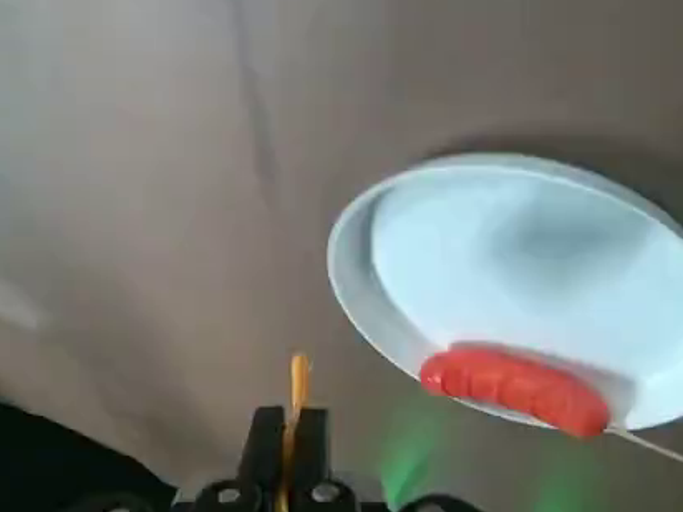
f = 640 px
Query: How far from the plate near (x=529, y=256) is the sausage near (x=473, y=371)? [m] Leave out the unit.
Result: 0.084
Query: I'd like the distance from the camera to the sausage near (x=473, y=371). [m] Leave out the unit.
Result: 0.342
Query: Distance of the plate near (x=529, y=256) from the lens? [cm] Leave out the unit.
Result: 29.2
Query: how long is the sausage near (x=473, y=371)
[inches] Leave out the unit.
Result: 3.7
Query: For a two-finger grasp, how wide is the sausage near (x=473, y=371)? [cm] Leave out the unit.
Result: 2.7
